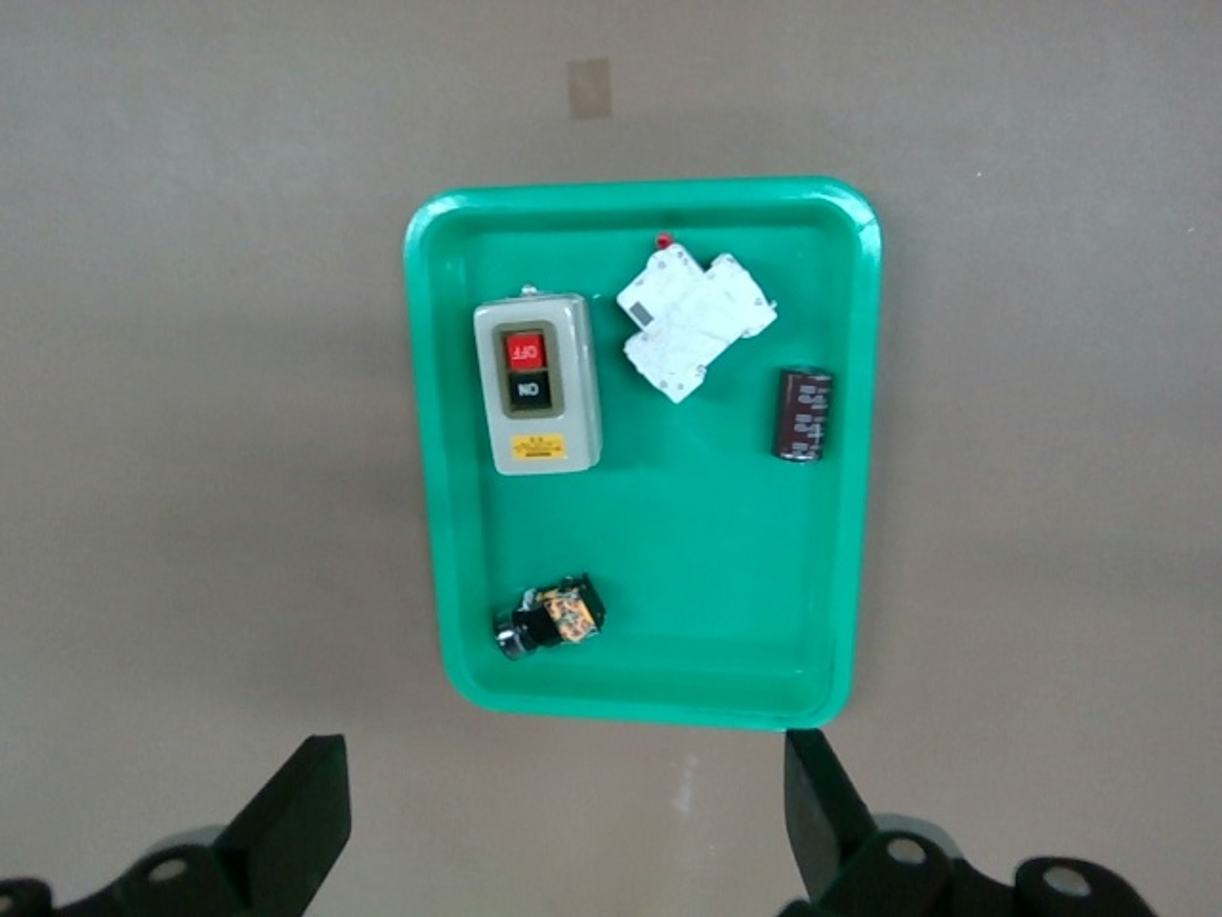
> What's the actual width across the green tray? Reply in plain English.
The estimated width of the green tray is 25.9cm.
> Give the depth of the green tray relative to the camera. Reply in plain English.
From the viewpoint of this photo, the green tray is 46.8cm away.
